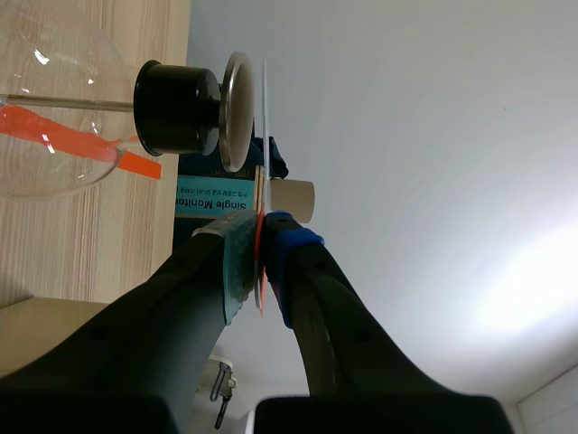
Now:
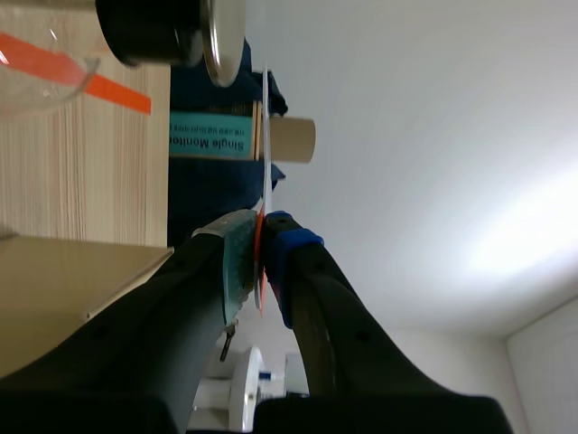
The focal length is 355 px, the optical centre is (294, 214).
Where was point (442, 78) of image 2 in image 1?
[434, 141]
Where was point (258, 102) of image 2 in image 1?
[260, 167]
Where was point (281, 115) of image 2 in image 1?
[282, 178]
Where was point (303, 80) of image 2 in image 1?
[303, 143]
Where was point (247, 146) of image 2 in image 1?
[249, 206]
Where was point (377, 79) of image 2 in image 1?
[373, 142]
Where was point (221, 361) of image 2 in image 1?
[216, 428]
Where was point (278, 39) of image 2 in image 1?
[279, 107]
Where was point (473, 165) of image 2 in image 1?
[469, 222]
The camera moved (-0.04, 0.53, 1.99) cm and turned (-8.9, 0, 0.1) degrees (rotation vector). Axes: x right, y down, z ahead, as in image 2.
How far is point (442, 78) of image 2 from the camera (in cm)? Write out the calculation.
Same point in image 1: (434, 141)
Lens distortion: small
With the camera's turn undone = (434, 141) rotated by (8.9, 0, -0.1) degrees = (440, 81)
Disparity in y = 81 − 78 = 3 px, too small to triangulate
Depth ≈ 98.5 cm
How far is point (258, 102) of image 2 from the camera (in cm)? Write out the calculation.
Same point in image 1: (260, 167)
Lens distortion: small
With the camera's turn undone = (260, 167) rotated by (8.9, 0, -0.1) degrees = (259, 109)
Disparity in y = 109 − 102 = 7 px, too small to triangulate
Depth ≈ 57.0 cm
